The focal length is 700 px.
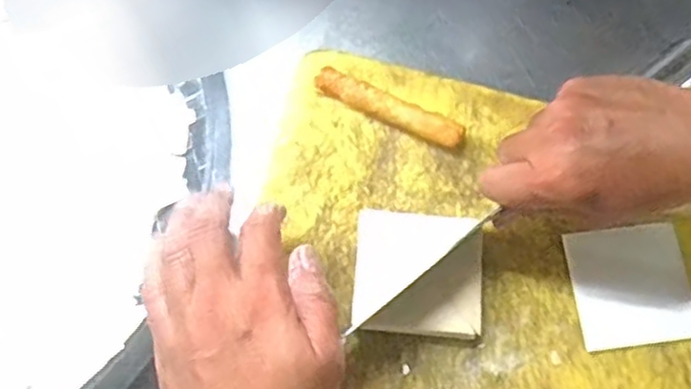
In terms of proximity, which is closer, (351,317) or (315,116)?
(351,317)

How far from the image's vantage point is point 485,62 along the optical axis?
52.3 centimetres

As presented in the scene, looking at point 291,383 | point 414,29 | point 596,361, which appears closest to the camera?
point 291,383

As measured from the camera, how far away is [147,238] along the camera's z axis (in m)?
0.452

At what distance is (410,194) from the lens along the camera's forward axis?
0.463 meters

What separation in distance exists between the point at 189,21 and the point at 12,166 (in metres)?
0.161

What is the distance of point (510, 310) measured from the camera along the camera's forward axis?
0.442 m

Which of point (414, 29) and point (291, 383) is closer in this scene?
point (291, 383)

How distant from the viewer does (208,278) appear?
36.6cm

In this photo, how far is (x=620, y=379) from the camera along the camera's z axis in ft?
1.417

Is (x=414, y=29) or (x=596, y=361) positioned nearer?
(x=596, y=361)

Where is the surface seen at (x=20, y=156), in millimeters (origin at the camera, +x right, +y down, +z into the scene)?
(-220, -26, 471)

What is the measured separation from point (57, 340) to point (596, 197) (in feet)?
1.085

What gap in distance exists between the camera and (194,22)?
1.695 ft

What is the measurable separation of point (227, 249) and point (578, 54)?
0.307 metres

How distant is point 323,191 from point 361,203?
27 mm

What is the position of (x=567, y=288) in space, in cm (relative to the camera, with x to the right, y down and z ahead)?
(14.3, 6.0, 44.7)

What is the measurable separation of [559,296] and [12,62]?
16.02 inches

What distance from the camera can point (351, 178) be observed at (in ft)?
1.525

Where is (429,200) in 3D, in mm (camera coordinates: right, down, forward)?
(55, 4, 462)

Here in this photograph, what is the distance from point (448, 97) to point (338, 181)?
9.9 centimetres

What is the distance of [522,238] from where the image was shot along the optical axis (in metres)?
0.455

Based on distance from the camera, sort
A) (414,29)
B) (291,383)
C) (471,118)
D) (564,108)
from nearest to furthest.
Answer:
1. (291,383)
2. (564,108)
3. (471,118)
4. (414,29)
